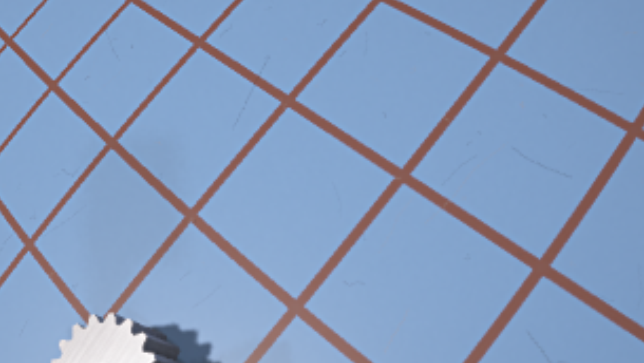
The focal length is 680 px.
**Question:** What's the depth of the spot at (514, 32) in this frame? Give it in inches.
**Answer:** About 9.6 in.

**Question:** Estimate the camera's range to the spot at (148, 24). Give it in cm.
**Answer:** About 30.9 cm.

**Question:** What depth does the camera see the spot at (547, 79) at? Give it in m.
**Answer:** About 0.232 m.

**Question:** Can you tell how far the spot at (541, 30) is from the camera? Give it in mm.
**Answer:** About 241 mm.

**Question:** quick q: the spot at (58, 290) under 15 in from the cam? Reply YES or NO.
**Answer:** YES.

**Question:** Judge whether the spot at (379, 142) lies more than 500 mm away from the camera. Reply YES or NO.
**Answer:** NO.

